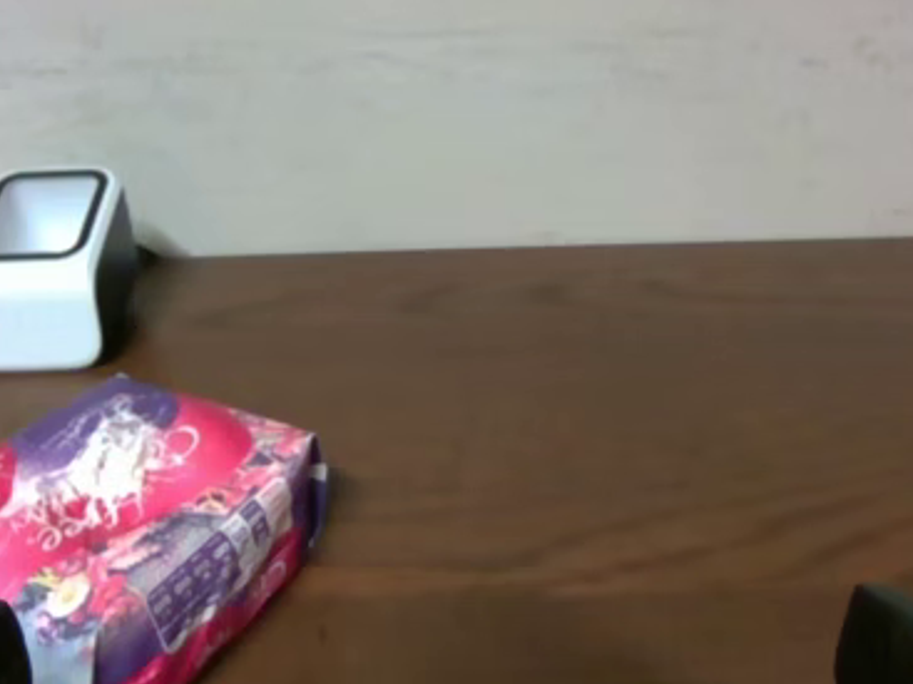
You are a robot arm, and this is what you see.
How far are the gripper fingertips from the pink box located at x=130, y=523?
211 mm
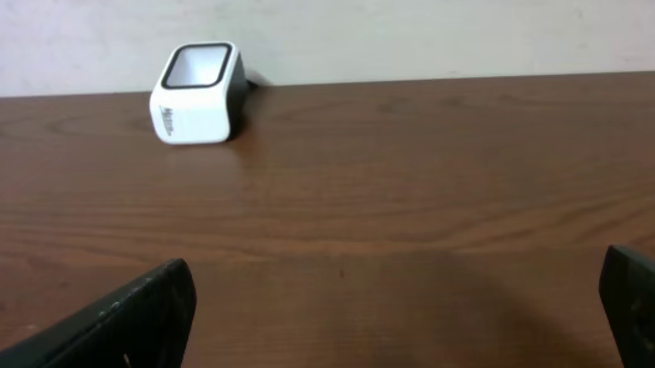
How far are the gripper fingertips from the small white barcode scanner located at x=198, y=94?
417 mm
